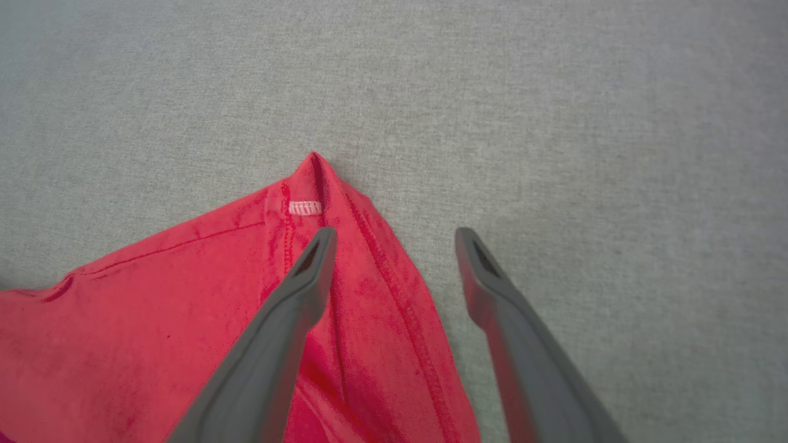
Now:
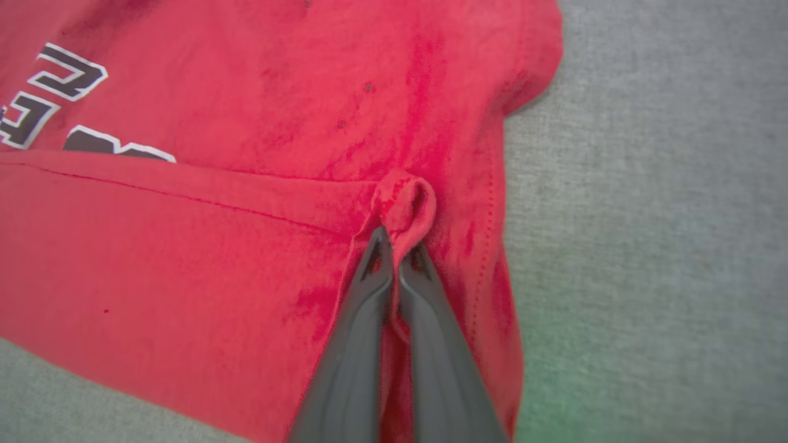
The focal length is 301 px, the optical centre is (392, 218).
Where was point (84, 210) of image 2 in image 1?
[119, 309]
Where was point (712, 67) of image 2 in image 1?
[581, 193]
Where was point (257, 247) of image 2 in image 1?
hidden
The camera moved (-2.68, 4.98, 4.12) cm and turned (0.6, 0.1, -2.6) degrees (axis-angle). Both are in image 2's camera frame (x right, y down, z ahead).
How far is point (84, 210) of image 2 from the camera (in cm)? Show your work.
Match in image 1: (119, 309)
Lens distortion: too large to triangulate
Depth ≈ 12.3 cm
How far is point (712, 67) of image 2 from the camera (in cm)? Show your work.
Match in image 1: (581, 193)
Lens distortion: too large to triangulate
Depth ≈ 10.5 cm
